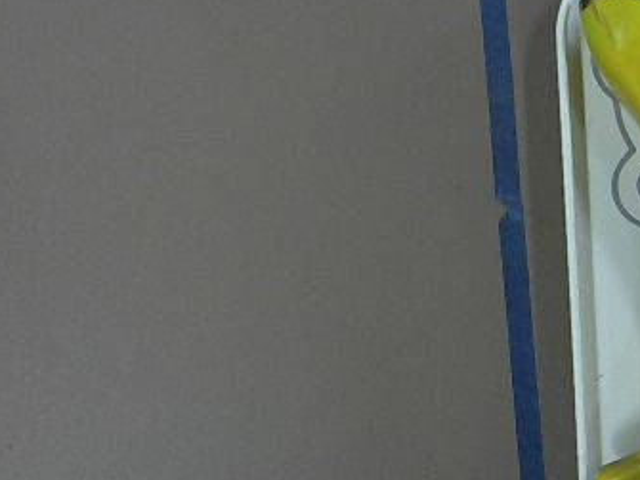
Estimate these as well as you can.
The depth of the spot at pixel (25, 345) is 0.375 metres.
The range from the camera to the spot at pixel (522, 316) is 0.354 metres.
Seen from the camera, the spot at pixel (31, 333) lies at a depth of 0.374 metres.
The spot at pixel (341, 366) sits 0.363 metres from the camera.
